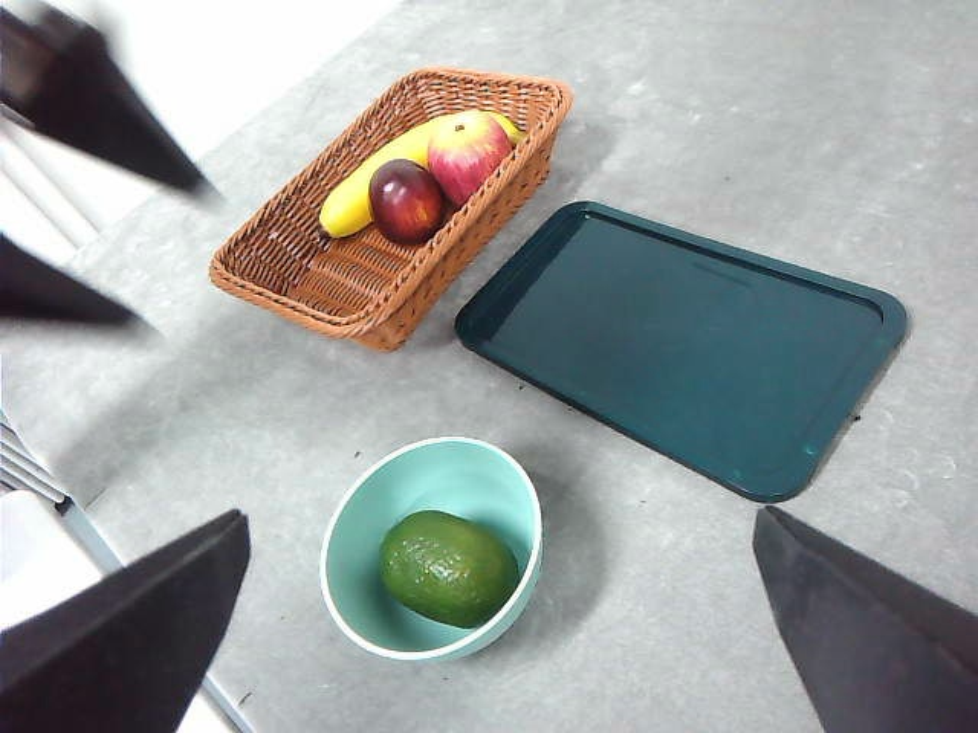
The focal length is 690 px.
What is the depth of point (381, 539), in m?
0.39
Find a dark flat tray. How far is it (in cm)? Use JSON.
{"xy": [689, 342], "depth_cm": 44.7}
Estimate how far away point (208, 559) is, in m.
0.11
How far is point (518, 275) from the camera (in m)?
0.53
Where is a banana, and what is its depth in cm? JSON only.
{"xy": [364, 177], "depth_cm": 57.9}
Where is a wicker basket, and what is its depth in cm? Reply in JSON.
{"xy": [344, 290], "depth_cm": 56.5}
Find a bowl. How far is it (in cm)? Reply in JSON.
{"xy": [350, 590], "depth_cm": 35.7}
